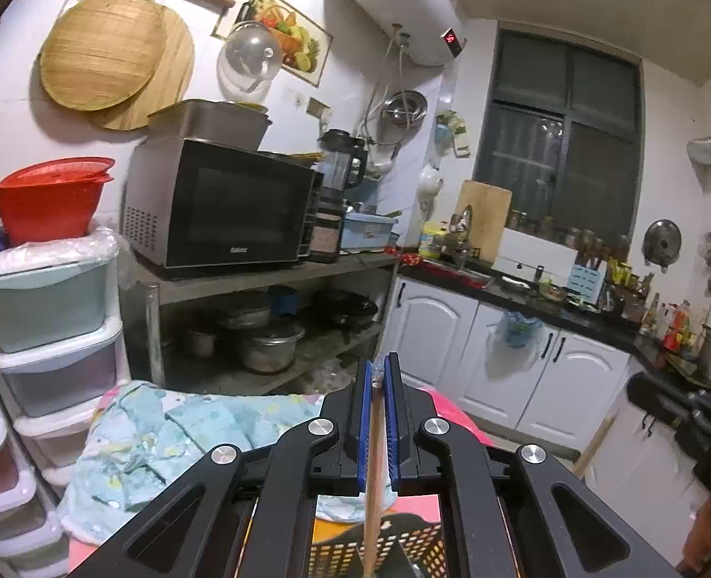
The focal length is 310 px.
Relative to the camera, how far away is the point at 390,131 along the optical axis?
1620 millimetres

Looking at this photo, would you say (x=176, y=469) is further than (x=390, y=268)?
No

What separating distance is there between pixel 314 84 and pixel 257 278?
953 millimetres

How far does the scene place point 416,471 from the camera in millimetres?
66

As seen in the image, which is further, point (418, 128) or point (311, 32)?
point (418, 128)

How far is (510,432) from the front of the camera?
133.1cm

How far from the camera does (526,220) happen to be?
1683mm

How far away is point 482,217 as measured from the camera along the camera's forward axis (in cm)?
174.9

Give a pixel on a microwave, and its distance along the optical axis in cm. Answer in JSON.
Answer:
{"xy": [223, 211], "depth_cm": 60.5}

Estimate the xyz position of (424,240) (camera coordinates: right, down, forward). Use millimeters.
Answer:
(432, -310, 1903)

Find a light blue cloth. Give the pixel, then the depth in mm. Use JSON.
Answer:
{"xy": [173, 442], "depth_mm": 381}

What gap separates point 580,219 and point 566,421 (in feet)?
4.032

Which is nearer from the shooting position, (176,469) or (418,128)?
(176,469)

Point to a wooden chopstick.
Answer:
(373, 487)

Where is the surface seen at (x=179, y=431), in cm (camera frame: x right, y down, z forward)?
(-28.9, 22.8, 40.4)

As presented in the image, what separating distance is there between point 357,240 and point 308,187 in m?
0.474

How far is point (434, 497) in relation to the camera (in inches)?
16.73

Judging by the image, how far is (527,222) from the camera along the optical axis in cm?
168.0

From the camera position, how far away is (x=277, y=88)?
0.984 meters

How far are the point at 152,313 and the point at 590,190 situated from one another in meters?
2.231

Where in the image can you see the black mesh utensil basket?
(413, 552)
